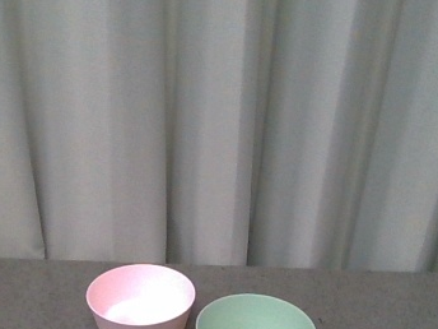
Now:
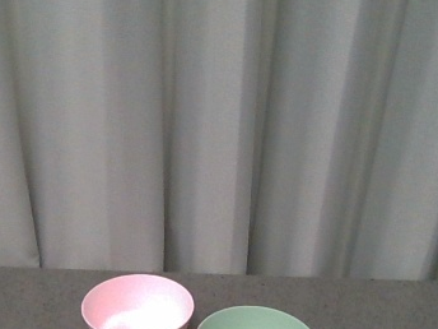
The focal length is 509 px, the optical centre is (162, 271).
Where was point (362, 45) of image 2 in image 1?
[358, 41]
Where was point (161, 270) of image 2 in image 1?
[163, 261]
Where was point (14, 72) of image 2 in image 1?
[21, 67]
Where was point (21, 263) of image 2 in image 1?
[26, 254]
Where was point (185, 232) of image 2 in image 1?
[187, 225]
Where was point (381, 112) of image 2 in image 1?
[378, 107]
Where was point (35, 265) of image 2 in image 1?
[40, 257]
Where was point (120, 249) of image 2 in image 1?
[123, 241]
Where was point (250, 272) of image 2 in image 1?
[250, 263]
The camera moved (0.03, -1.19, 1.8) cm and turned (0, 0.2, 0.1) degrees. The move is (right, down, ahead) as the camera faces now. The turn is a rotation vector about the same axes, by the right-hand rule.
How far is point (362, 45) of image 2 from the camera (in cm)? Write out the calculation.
In image 1: (358, 41)
Lens distortion: small
Corrected for the turn = (358, 41) rotated by (0, -0.2, -0.1) degrees = (356, 41)
Parallax in x = 356 - 362 = -6 px, too small to triangulate
Depth ≈ 54.6 cm
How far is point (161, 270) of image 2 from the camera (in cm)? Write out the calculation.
In image 1: (163, 261)
Lens distortion: small
Corrected for the turn = (163, 261) rotated by (0, -0.2, -0.1) degrees = (161, 261)
Parallax in y = 261 - 270 = -9 px, too small to triangulate
Depth ≈ 72.5 cm
